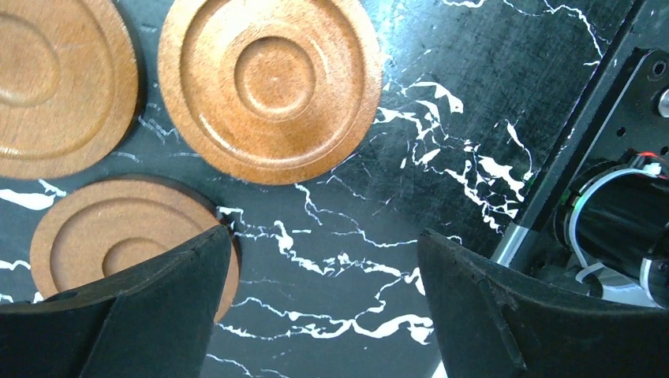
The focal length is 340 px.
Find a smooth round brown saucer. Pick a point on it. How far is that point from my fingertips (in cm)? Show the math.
Where the fingertips would meet: pixel (322, 233), depth ≈ 14.9 cm
Smooth round brown saucer: pixel (270, 62), depth ≈ 17.2 cm
Forward = object depth − fingertip depth = 17.2 − 14.9 = 2.3 cm
Right of the fingertips ≈ -2.7 cm
Down from the fingertips ≈ -8.3 cm
Straight-line distance = √(forward² + right² + down²) = √(2.3² + (-2.7)² + (-8.3)²) = 9.0 cm
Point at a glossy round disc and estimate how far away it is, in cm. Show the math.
Location: (124, 220)
Edges: (30, 259), (185, 194)
Apparent size = √((185 − 30)² + (259 − 194)²) = 168 px
Actual size ≈ 9.0 cm
Distance = focal length × actual size ÷ apparent size = 340 × 9.0 ÷ 168 = 18.2 cm
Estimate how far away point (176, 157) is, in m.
0.184
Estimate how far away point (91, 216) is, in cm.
17.8
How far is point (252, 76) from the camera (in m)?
0.173
